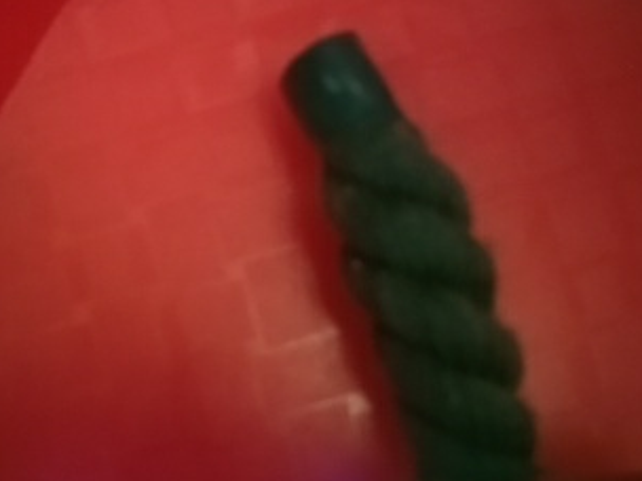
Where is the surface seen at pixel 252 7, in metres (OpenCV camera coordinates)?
(-0.007, -0.024, 0.076)

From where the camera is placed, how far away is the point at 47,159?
0.228ft

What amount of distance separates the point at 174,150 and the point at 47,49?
0.67 inches

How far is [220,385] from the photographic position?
6.9 cm

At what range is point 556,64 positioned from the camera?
0.080m

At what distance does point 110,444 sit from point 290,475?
18mm

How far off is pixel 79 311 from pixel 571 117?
0.055 meters

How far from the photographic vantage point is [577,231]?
0.078 metres

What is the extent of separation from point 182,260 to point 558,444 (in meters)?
0.043

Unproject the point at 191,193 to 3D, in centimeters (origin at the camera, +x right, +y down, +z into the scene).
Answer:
(-1.3, -0.5, 7.1)

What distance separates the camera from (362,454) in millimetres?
70

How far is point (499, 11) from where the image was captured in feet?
0.263

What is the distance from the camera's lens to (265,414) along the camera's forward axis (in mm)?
69

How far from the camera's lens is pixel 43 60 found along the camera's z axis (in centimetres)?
7.1

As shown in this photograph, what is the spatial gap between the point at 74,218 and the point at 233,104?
0.066 feet

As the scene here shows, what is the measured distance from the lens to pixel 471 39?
0.079 m

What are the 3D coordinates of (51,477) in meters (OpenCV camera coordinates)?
(-0.027, 0.023, 0.065)
